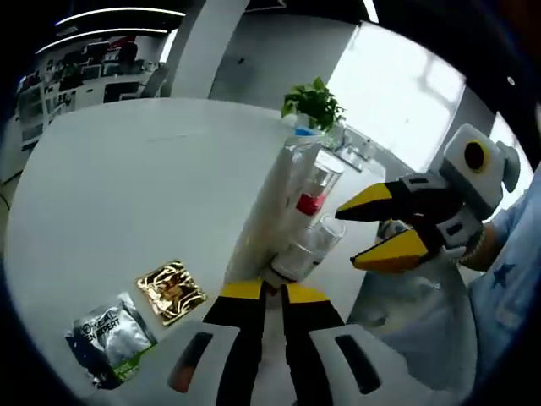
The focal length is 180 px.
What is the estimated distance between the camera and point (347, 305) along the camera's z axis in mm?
226

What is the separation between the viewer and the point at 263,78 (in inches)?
99.02

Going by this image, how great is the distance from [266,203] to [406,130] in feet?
8.139

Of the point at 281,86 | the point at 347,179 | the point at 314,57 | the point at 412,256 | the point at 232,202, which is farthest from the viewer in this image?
the point at 281,86

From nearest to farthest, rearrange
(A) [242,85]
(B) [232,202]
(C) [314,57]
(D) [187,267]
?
(D) [187,267]
(B) [232,202]
(C) [314,57]
(A) [242,85]

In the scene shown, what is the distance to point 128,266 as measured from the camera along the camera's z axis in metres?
0.151

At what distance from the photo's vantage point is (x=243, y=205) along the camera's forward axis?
0.321 metres

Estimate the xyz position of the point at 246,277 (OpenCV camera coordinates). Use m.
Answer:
(-0.024, 0.065, 0.149)

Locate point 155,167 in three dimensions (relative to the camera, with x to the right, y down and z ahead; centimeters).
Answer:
(-24.0, -7.2, 30.1)

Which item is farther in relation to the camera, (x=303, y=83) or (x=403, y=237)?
(x=303, y=83)

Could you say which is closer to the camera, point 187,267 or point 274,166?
point 274,166

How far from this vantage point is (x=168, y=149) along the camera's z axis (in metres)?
0.371

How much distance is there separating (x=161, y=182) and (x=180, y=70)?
2643mm

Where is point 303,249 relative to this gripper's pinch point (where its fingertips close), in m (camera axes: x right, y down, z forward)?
(0.026, -0.015, 0.009)

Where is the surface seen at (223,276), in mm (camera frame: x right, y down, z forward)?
(-62, 90, 204)

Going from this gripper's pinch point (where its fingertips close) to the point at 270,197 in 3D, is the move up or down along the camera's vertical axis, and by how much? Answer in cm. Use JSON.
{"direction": "up", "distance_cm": 5.3}

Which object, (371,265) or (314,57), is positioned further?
(314,57)

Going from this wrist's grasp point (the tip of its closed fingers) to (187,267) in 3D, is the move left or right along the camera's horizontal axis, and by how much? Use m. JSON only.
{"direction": "left", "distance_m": 0.103}

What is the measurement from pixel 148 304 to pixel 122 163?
295 mm

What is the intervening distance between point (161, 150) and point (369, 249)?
44.3 cm

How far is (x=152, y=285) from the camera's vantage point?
0.152 m

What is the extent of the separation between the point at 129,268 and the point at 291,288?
0.624 ft

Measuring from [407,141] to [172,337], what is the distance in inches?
101.23

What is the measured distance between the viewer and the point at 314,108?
93.6cm

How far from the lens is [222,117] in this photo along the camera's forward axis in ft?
2.386

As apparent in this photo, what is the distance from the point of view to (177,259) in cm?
19.3

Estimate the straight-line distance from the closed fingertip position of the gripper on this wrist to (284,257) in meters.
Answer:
0.020
